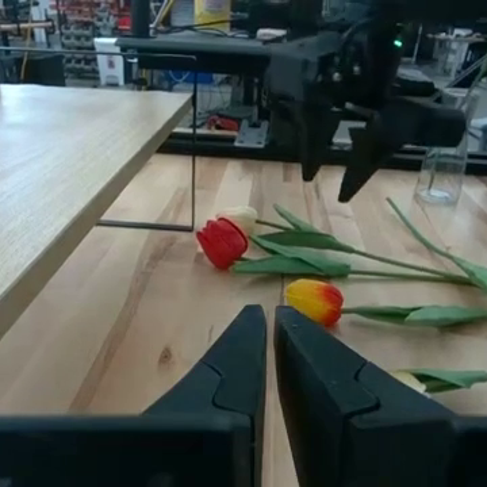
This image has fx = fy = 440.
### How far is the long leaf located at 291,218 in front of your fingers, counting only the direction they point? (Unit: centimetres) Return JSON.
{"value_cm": 37.7}

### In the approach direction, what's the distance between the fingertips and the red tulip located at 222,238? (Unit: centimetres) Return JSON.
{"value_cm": 28.9}

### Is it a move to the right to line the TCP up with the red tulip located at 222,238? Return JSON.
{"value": false}

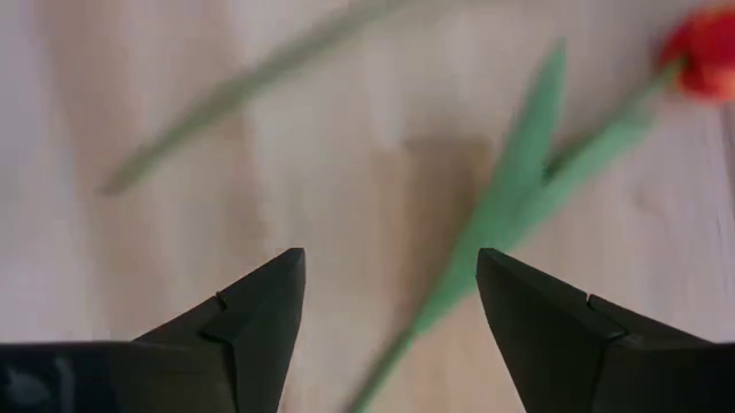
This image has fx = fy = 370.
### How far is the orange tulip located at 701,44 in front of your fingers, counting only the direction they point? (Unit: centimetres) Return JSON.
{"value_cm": 4.4}

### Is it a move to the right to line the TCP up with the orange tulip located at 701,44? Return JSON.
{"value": true}

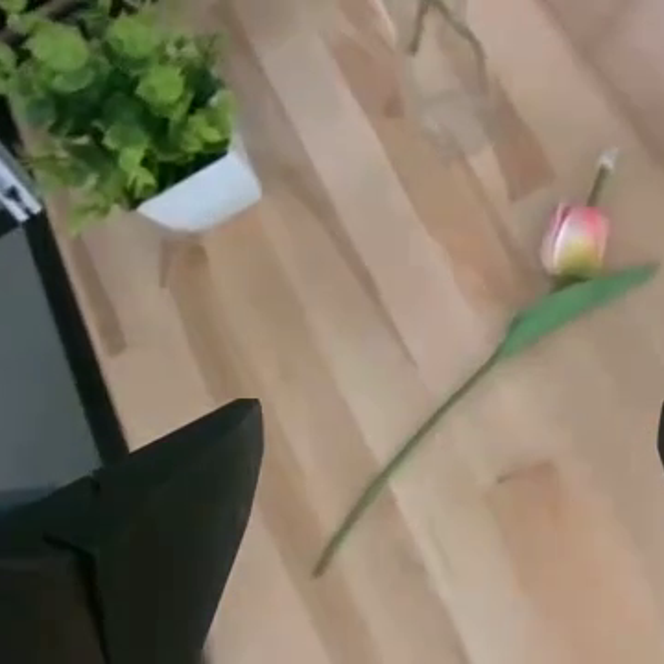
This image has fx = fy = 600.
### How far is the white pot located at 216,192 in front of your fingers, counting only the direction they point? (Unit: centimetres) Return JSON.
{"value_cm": 26.8}

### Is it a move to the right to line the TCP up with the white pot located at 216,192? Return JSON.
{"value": false}

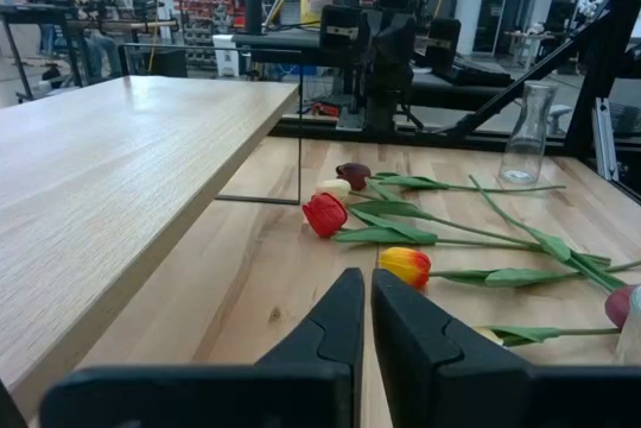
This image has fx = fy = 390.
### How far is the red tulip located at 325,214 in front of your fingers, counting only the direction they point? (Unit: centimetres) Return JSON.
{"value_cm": 28.7}

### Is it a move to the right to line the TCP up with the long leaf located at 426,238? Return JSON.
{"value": true}

